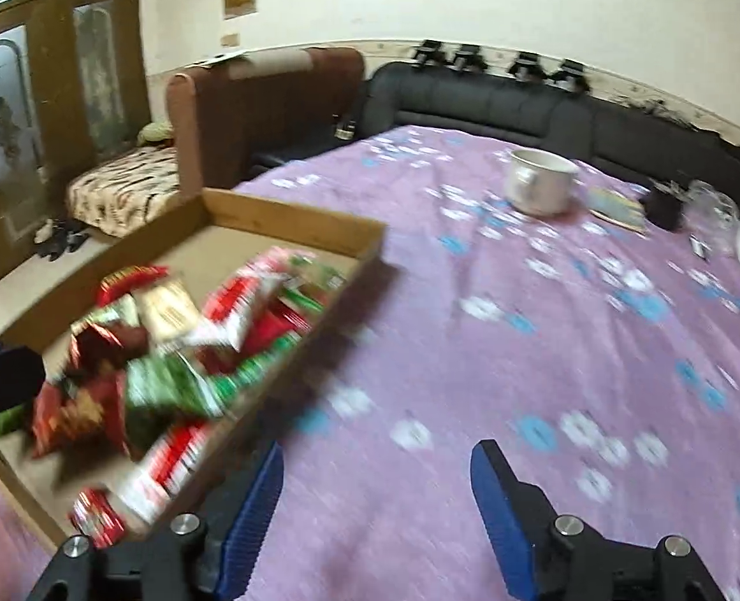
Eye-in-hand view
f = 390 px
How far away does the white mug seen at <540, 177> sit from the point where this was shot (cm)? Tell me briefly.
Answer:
37.5 centimetres, roughly.
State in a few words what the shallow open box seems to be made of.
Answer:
Cardboard
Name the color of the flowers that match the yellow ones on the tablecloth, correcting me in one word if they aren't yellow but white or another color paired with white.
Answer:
Blue
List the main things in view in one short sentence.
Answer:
There is a box of wrapped sweets, a white mug, a flowered purple cloth, a black sofa, a brown armchair and two gripper fingers.
